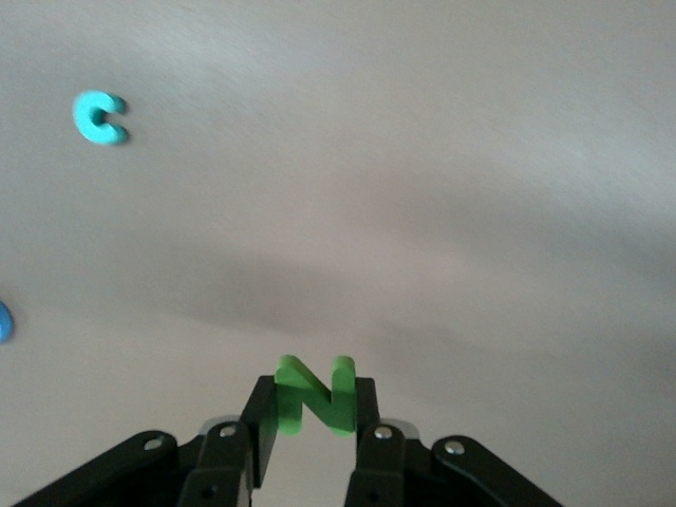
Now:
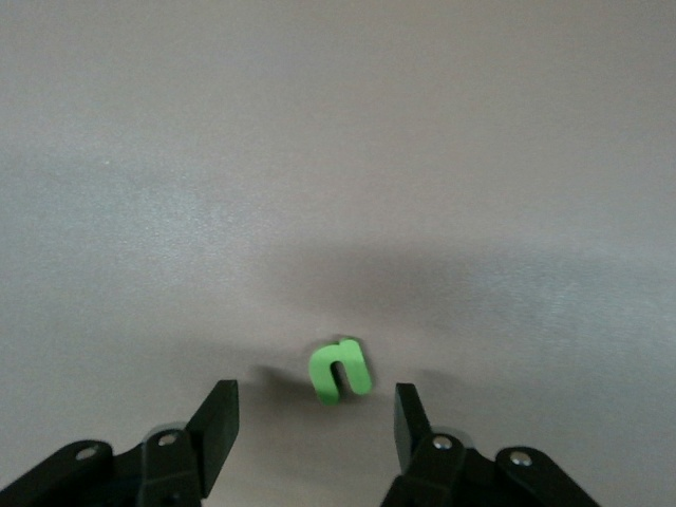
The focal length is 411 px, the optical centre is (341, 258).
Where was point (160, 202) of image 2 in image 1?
out of view
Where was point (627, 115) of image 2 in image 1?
out of view
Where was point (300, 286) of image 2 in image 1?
out of view
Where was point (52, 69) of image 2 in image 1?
out of view
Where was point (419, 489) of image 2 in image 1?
on the gripper
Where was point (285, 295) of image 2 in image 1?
out of view
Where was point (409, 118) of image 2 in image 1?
out of view
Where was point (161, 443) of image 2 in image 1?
on the gripper
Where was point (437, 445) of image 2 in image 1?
on the gripper
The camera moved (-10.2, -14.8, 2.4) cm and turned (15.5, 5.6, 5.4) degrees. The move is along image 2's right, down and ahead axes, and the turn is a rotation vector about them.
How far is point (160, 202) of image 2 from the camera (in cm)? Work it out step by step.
In image 1: out of view, so can't triangulate
Estimated depth ≈ 17.7 cm
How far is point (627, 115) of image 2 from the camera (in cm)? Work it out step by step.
In image 1: out of view, so can't triangulate
Estimated depth ≈ 18.0 cm
